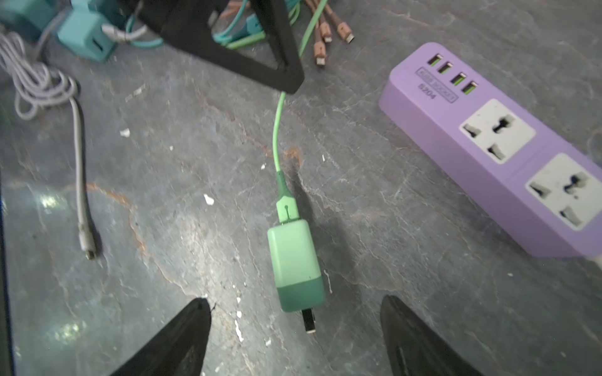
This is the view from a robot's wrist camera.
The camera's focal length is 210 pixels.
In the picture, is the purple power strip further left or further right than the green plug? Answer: right
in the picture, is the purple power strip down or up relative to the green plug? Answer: up
